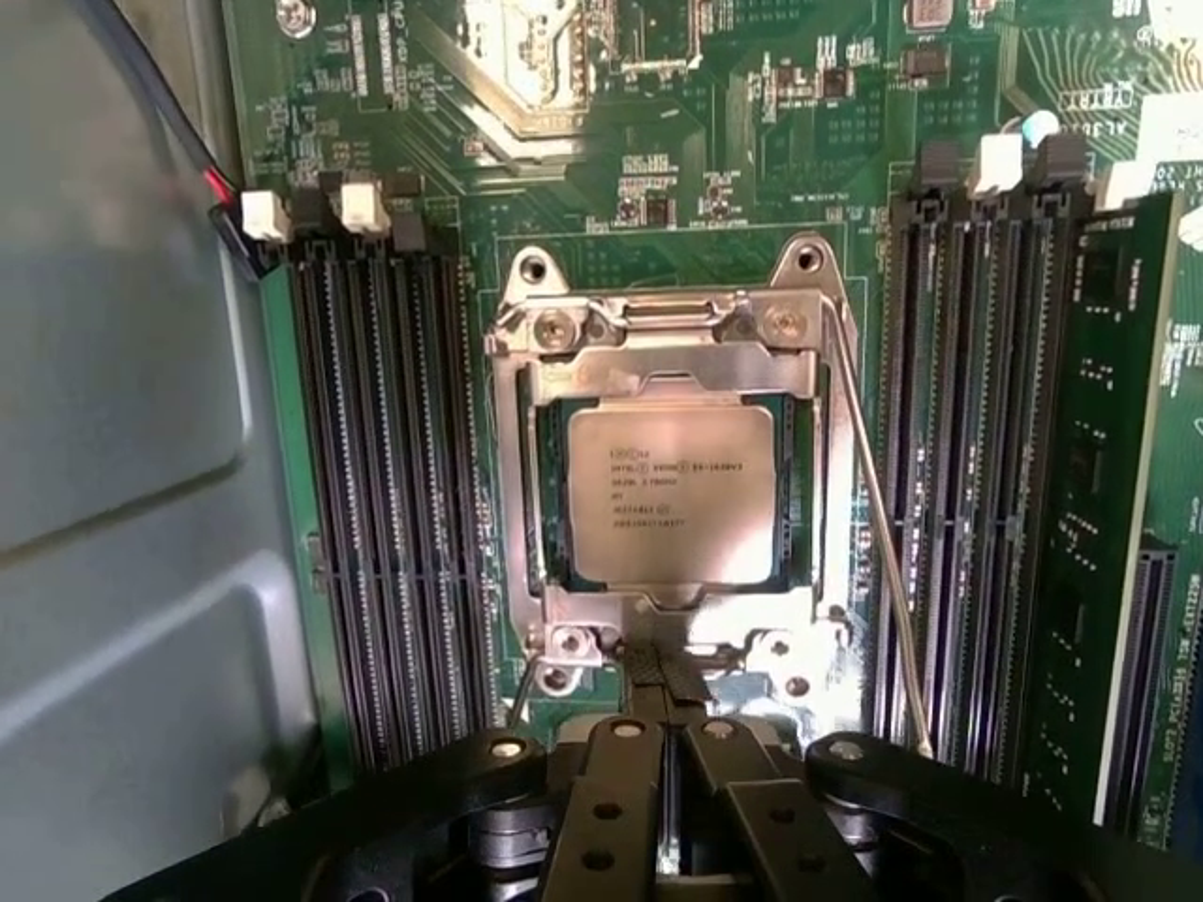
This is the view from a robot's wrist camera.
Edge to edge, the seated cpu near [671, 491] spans 4.4 centimeters.
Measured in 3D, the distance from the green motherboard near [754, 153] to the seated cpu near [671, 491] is 7.0 centimeters.
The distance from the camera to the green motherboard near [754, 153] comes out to 14.6 centimeters.
